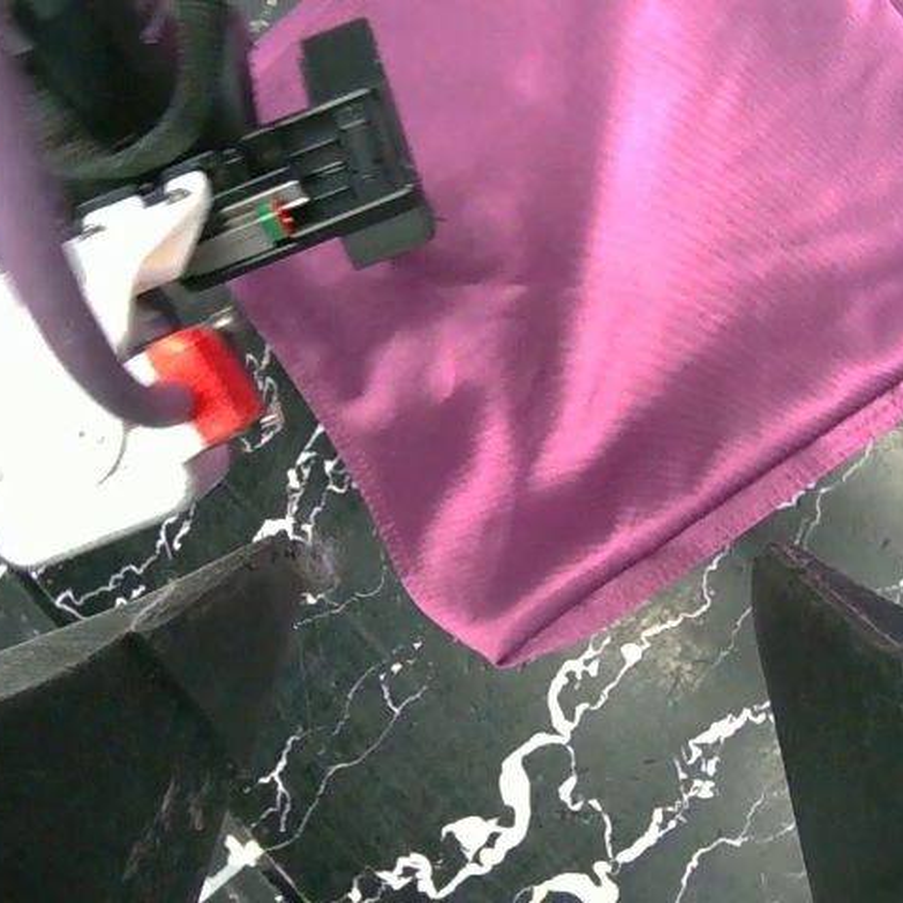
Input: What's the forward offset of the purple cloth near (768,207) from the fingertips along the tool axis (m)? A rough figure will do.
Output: 0.15 m
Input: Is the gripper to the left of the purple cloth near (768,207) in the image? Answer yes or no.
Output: yes
